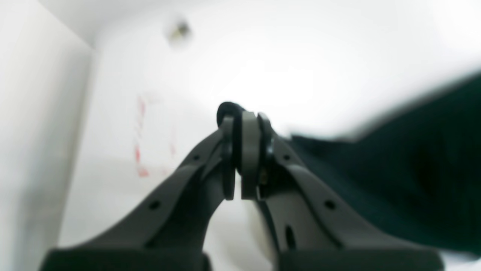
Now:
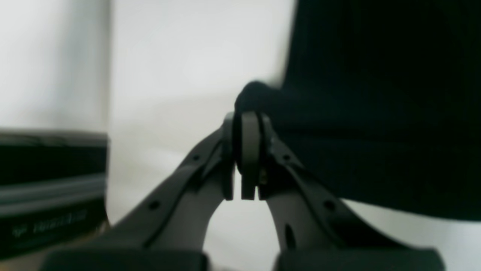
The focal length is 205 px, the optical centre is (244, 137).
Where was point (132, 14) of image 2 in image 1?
[73, 188]
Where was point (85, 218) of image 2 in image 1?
out of view
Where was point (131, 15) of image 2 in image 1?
[72, 189]
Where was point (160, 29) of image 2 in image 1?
[96, 203]
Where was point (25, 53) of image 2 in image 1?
out of view
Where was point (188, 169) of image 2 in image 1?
on the gripper
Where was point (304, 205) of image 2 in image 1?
on the gripper
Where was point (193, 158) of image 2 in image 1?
on the gripper
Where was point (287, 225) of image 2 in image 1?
on the gripper
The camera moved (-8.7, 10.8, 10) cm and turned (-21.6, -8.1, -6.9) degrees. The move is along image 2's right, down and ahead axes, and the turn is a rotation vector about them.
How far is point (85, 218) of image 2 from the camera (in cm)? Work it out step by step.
Same point in image 1: out of view, so can't triangulate
Estimated depth ≈ 102.9 cm
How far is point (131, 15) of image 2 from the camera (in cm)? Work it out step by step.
Same point in image 1: (72, 189)
Lens distortion: small
With the camera's turn undone = (72, 189) rotated by (21.6, 8.1, 6.9) degrees = (117, 92)
Shift in y = 92 − 15 = 77 px
Pixels from centre = 92 − 137 = -45 px
Depth = (focal length × move down − pixels from centre × move ahead) ÷ shift = (205 × 10.8 − (-45) × 10) ÷ 77 = (2214 − (-450)) ÷ 77 = 2664 ÷ 77 = 34.6 cm
